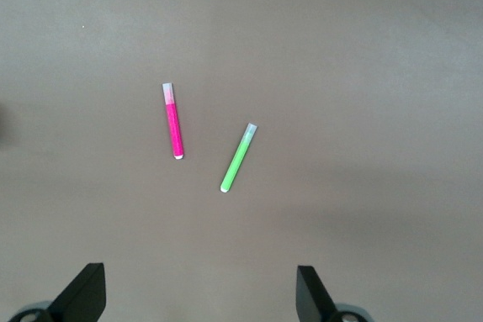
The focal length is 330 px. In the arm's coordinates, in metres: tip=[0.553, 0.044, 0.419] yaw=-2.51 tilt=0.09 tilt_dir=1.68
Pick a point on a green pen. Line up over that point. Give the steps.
Green pen: pixel (251, 129)
Going straight down, the gripper lands at: (227, 143)
Offset right in the picture ≈ 0.042 m
Offset up in the picture ≈ 0.026 m
Picture right, in the arm's axes = (cos(yaw), sin(yaw)) = (cos(-2.51), sin(-2.51)) = (-0.807, -0.590)
Picture up, in the arm's axes = (-sin(yaw), cos(yaw)) = (0.590, -0.807)
Move = offset right * picture right + offset up * picture up = 0.042 * (-0.807, -0.590) + 0.026 * (0.590, -0.807) = (-0.019, -0.046) m
Target = tip + move = (0.553, 0.044) + (-0.019, -0.046) = (0.534, -0.002) m
Length of the move = sqrt((-0.019)^2 + (-0.046)^2) = 0.050 m
Already lined up (within 0.02 m)? 0.050 >= 0.02, so no
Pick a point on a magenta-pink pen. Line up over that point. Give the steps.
Magenta-pink pen: pixel (168, 87)
Going straight down, the gripper lands at: (227, 143)
Offset right in the picture ≈ -0.098 m
Offset up in the picture ≈ 0.100 m
Picture right, in the arm's axes = (cos(yaw), sin(yaw)) = (cos(-2.51), sin(-2.51)) = (-0.807, -0.590)
Picture up, in the arm's axes = (-sin(yaw), cos(yaw)) = (0.590, -0.807)
Move = offset right * picture right + offset up * picture up = -0.098 * (-0.807, -0.590) + 0.100 * (0.590, -0.807) = (0.138, -0.023) m
Target = tip + move = (0.553, 0.044) + (0.138, -0.023) = (0.691, 0.021) m
Length of the move = sqrt(0.138^2 + (-0.023)^2) = 0.140 m
Already lined up (within 0.02 m)? 0.140 >= 0.02, so no
